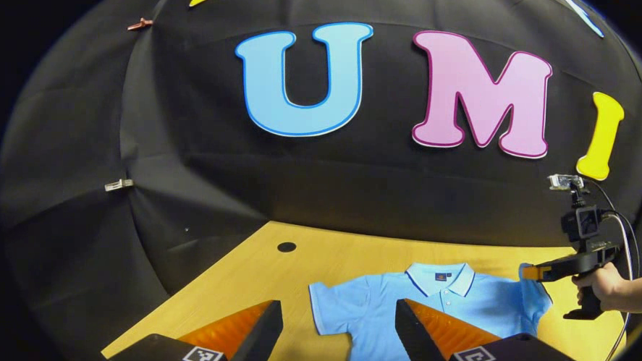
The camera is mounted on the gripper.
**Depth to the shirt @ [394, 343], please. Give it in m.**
0.268 m

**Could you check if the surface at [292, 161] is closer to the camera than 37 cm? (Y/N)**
N

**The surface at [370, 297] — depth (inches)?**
16.4 in

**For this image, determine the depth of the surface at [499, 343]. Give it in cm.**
5.0 cm

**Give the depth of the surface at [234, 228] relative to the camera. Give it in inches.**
29.5 in

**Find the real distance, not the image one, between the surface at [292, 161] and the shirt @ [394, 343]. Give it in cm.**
52.5 cm

